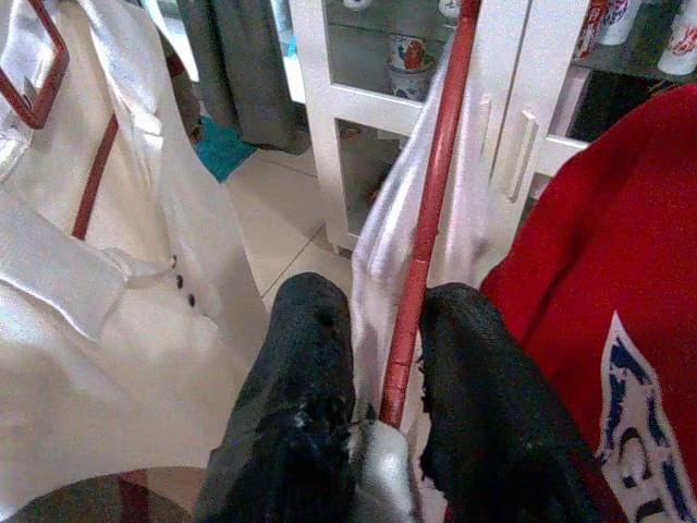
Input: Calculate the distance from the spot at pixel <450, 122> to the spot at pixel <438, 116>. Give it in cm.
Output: 0.3
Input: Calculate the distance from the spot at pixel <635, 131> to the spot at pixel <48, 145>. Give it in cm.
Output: 29.2
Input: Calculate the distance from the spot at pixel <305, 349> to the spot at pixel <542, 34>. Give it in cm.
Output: 59.2
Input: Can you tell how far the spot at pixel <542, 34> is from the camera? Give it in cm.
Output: 52.7
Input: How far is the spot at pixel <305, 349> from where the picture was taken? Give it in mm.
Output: 68
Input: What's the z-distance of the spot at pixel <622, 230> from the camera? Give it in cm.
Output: 21.0
